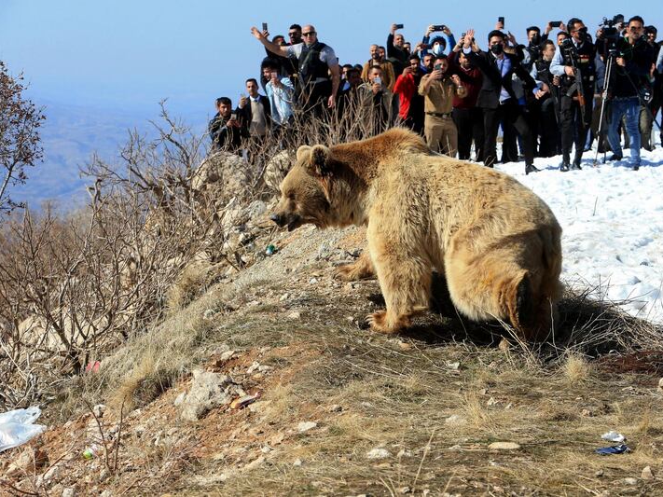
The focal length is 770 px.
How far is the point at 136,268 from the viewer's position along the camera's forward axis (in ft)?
29.8

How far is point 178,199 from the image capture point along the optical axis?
1067cm

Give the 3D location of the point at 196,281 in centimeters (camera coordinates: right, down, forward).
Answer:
(-195, 47, 1118)

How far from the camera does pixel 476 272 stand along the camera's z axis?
5.80 metres

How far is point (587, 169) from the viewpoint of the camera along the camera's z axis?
14.7 meters

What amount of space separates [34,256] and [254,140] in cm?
647

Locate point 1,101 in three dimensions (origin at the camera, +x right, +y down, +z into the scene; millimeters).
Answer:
(-8937, -3989, 21046)

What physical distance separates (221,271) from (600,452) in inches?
348

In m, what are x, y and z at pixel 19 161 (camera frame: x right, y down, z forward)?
(-8.44, -2.34, 20.99)

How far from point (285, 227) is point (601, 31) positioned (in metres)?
11.1

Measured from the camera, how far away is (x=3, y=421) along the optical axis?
21.0 ft

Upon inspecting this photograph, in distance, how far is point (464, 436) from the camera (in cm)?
438

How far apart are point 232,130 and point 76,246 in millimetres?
5638

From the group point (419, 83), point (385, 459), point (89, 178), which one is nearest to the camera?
point (385, 459)

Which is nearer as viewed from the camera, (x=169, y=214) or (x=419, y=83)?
(x=169, y=214)

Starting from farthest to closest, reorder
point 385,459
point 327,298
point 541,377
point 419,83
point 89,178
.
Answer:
1. point 419,83
2. point 89,178
3. point 327,298
4. point 541,377
5. point 385,459

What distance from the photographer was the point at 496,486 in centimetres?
369

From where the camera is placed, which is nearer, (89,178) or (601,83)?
(89,178)

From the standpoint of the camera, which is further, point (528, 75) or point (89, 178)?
point (528, 75)

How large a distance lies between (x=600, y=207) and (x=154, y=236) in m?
6.82

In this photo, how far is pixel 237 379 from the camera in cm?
580

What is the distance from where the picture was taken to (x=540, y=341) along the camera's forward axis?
6.14 metres

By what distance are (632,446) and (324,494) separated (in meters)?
1.78
